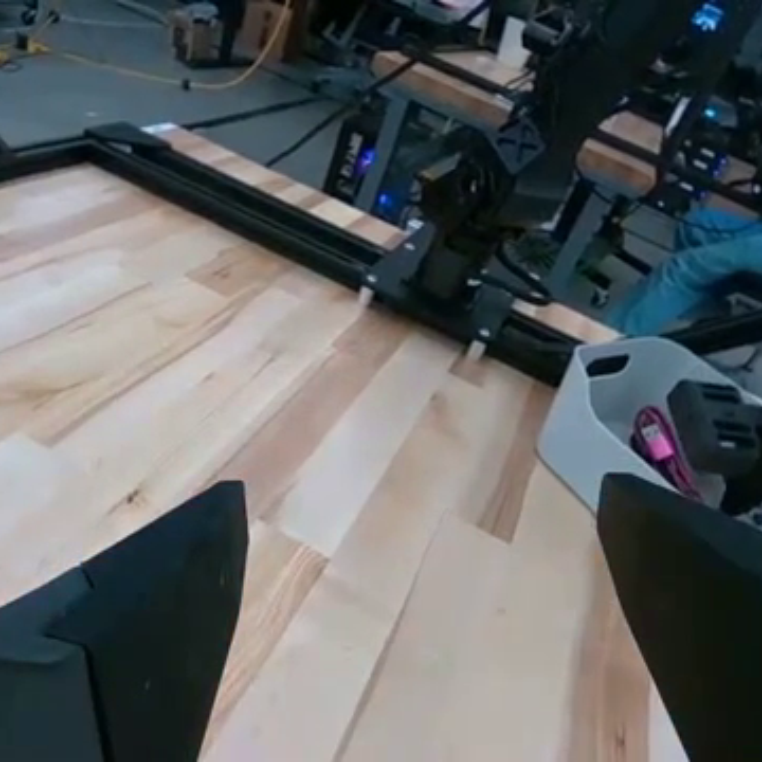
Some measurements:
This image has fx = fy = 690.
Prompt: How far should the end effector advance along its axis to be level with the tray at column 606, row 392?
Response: 39.0 centimetres.

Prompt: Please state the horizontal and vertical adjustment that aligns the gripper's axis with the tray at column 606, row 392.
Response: 17.5 centimetres to the right; 12.5 centimetres down.

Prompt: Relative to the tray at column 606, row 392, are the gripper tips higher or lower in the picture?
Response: Lower.

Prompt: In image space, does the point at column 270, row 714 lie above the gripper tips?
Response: No.

